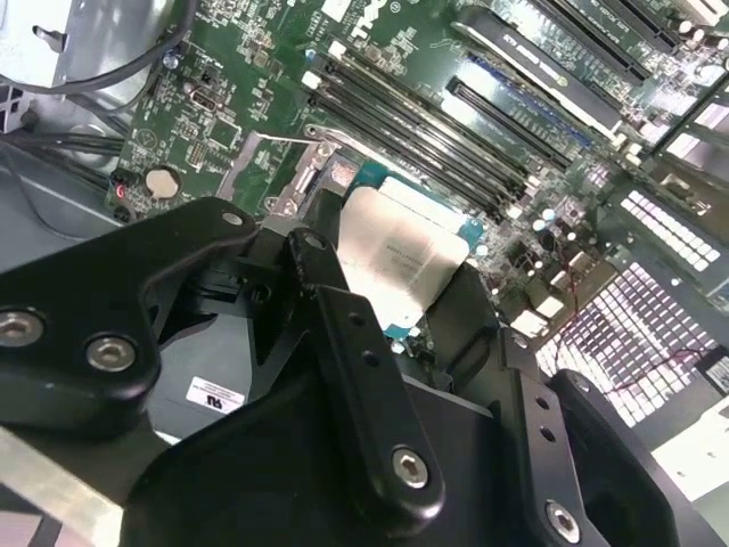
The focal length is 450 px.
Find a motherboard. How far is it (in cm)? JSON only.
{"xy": [509, 108], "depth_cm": 27.4}
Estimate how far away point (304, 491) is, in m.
0.060
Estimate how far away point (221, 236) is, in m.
0.096
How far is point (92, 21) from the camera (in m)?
0.260
